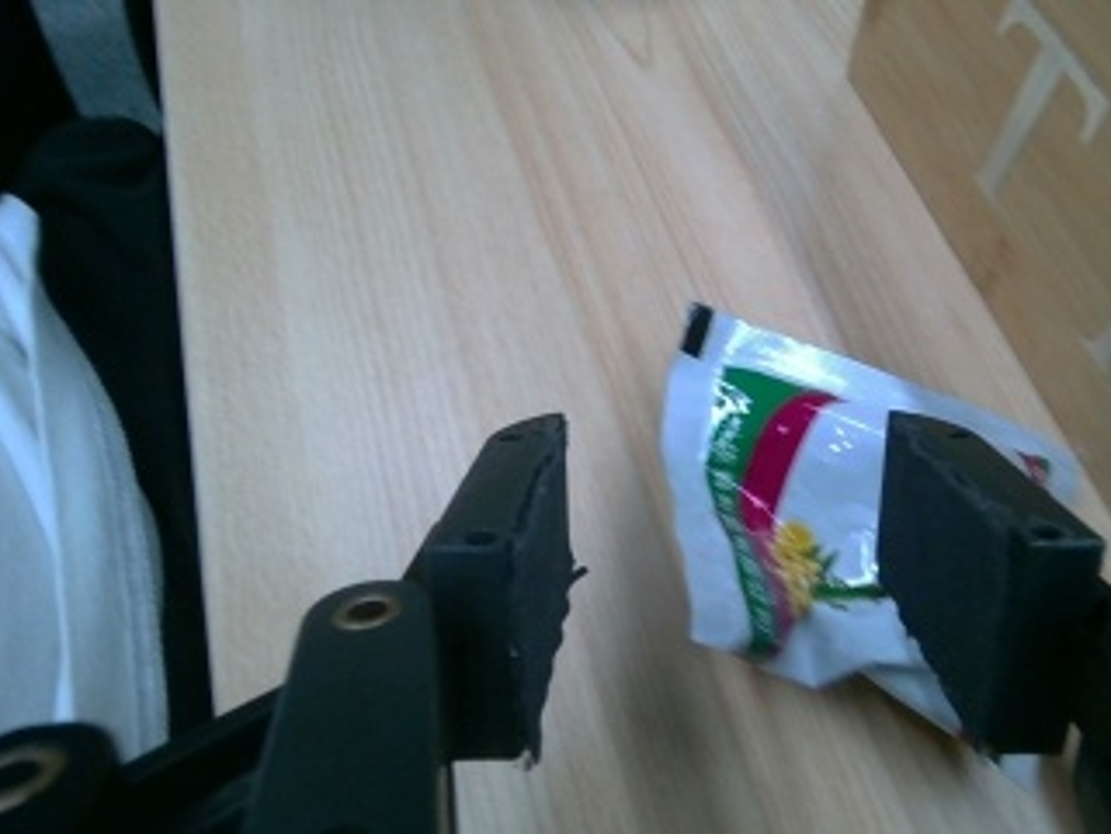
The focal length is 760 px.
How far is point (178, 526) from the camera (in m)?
0.19
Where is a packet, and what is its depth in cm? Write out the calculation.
Location: (779, 408)
Endpoints: (781, 672), (891, 375)
Size in the image = √((891 - 781)² + (672 - 375)²) = 317 px
Actual size ≈ 5.8 cm
Depth = focal length × actual size / size in the image = 760 × 5.8 / 317 = 13.9 cm
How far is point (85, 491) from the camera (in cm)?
18.2
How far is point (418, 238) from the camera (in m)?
0.18
